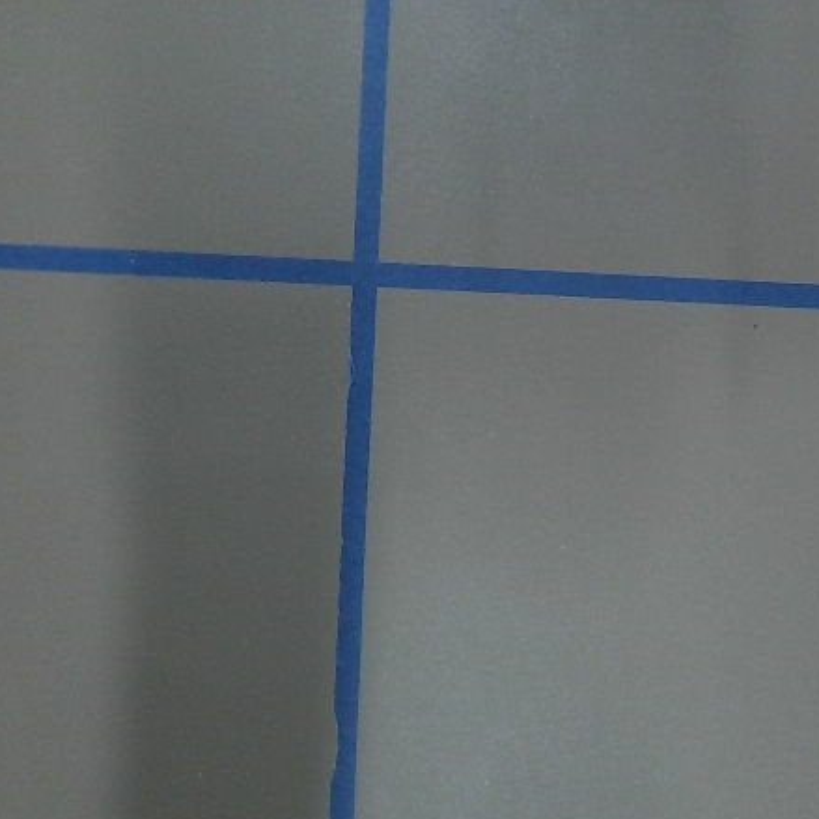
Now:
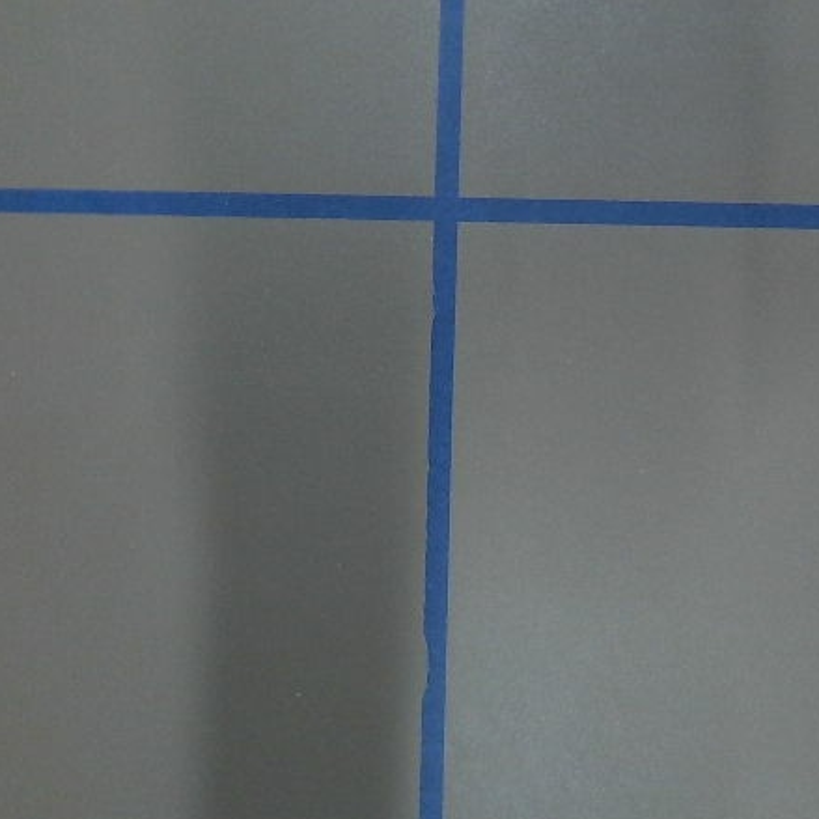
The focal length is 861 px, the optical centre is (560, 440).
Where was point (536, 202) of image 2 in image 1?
[459, 269]
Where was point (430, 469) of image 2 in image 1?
[344, 540]
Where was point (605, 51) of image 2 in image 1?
[532, 118]
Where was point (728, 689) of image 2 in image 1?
[647, 766]
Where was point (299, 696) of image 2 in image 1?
[203, 775]
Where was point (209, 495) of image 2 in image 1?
[111, 565]
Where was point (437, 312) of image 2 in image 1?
[355, 379]
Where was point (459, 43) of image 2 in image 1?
[383, 104]
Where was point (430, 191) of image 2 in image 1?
[348, 255]
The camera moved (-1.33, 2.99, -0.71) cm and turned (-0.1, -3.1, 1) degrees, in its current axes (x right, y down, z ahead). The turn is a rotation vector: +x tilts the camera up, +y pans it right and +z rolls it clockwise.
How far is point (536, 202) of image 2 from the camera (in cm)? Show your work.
In image 1: (459, 269)
Lens distortion: small
Corrected for the turn = (459, 269) rotated by (0.1, 3.1, -1) degrees = (503, 270)
Parallax in y = 270 - 202 = 68 px
Pixels from centre = 270 - 440 = -170 px
Depth = (focal length * move down - pixels from centre * move ahead) / parallax = (861 * 2.99 - (-170) * (-0.71)) / 68 = (2574.39 - 120.7) / 68 = 2453.69 / 68 = 36.1 cm
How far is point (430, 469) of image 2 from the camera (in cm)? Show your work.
In image 1: (344, 540)
Lens distortion: small
Corrected for the turn = (344, 540) rotated by (0.1, 3.1, -1) degrees = (395, 541)
Parallax in y = 541 - 469 = 72 px
Pixels from centre = 541 - 440 = 101 px
Depth = (focal length * move down - pixels from centre * move ahead) / parallax = (861 * 2.99 - 101 * (-0.71)) / 72 = (2574.39 - (-71.71)) / 72 = 2646.1 / 72 = 36.8 cm
